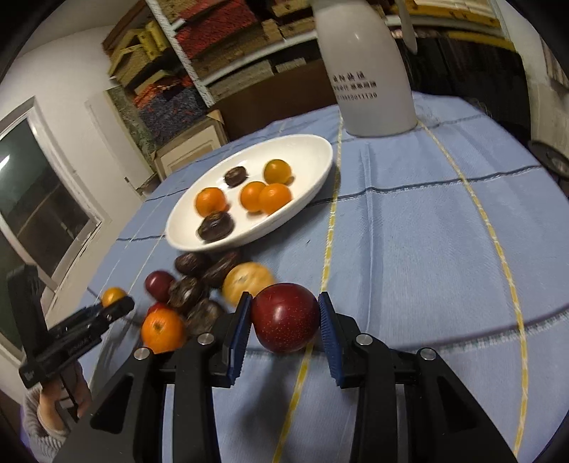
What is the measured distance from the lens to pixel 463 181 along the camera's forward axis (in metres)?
0.170

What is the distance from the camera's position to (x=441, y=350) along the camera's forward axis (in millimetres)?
96

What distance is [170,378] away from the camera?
0.199 feet

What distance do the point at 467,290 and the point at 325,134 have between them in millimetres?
363

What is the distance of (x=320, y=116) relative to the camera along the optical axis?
0.469 meters

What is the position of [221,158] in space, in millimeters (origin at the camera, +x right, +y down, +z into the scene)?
(-175, -226, 538)

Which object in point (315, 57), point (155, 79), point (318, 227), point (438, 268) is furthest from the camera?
point (155, 79)

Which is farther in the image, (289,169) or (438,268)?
(289,169)

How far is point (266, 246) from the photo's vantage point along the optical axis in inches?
8.85

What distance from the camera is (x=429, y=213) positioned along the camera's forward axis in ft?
0.548

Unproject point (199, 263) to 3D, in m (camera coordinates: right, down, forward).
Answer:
(-0.087, 0.021, 0.206)

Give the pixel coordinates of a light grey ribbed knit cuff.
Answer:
[35, 424]

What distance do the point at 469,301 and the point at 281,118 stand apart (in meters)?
1.168

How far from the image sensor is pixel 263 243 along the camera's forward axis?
0.753 ft

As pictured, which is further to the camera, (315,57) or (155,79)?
(155,79)

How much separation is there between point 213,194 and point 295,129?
303 mm

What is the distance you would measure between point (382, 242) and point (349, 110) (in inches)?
10.07

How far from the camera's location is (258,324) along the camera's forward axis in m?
0.110
